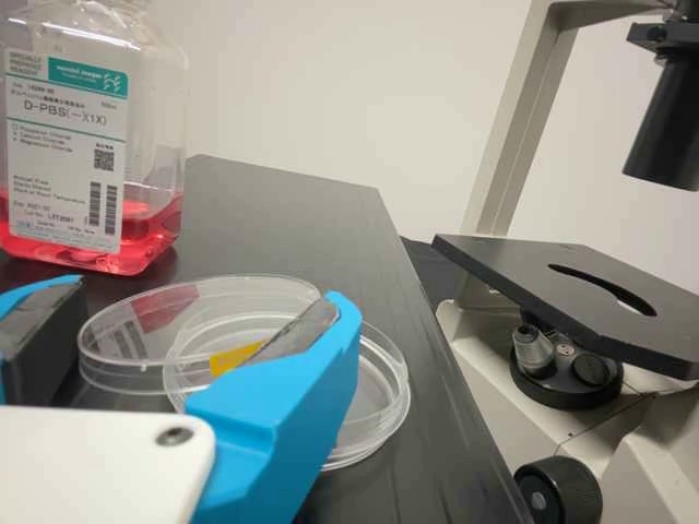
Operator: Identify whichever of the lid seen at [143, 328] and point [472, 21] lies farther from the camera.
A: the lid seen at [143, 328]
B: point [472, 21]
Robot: B
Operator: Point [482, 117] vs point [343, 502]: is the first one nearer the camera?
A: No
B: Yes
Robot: A
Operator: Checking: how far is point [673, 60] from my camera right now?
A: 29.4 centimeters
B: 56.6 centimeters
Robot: A
